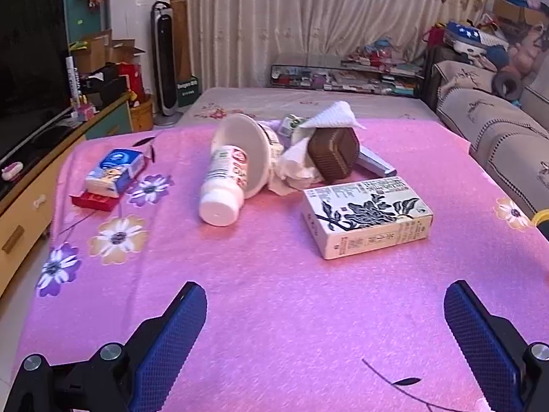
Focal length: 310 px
From the camera's view, compared with the blue pack at 114,171, is the white bottle at 223,188 right or left? Answer: right
Should the red box at 93,201 go down or up in the frame in order to reach the pink cloth at 304,326? Answer: down
Keeping the pink cloth at 304,326 where it is, which way must the red box at 93,201 be moved to reach it, right or left? Answer: right
Taking the blue pack at 114,171 as the starting point, is the pink cloth at 304,326 up or down in the frame? Answer: down
To get to the blue pack at 114,171 in this view, which way must the bowl at 246,148 slide, left or right? Answer: left
In the wrist camera image, does the patterned carton at 368,219 need to be moved right or left to be at the blue pack at 114,171? Answer: left
